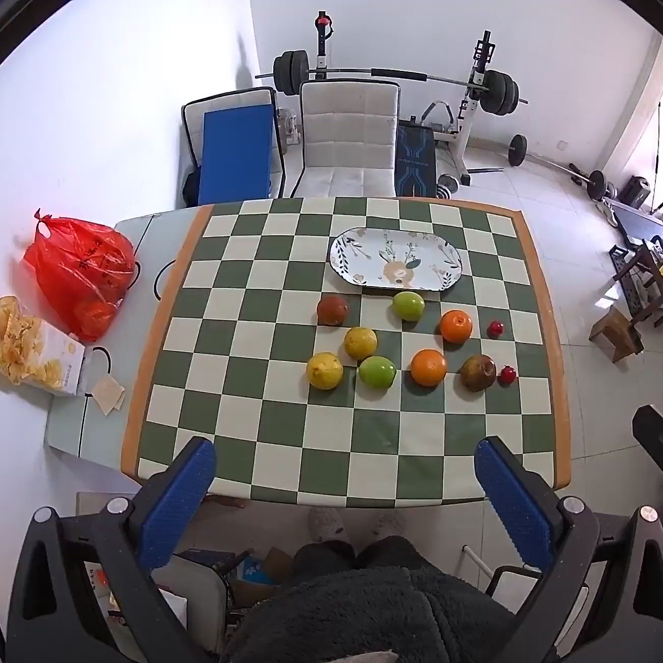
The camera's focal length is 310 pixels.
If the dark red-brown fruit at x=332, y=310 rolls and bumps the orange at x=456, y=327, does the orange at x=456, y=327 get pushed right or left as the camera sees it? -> right
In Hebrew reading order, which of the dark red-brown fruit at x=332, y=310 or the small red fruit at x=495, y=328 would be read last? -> the dark red-brown fruit
